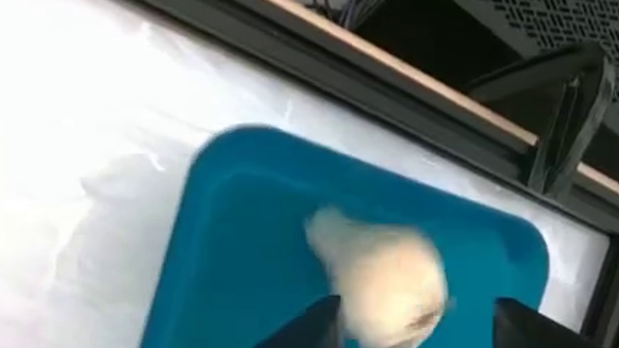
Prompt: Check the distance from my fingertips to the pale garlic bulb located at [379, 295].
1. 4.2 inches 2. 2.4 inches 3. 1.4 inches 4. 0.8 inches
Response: 2. 2.4 inches

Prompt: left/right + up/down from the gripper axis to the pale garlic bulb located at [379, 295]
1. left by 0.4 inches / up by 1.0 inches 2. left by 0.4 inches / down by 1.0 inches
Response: 2. left by 0.4 inches / down by 1.0 inches

